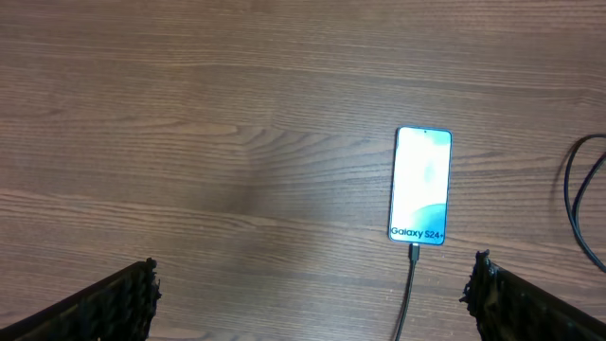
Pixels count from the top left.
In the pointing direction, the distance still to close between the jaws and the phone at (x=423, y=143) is 32.5 cm.
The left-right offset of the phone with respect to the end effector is 16.4 cm to the right.
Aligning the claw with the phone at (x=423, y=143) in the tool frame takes 16.4 cm to the right and 7.9 cm down.
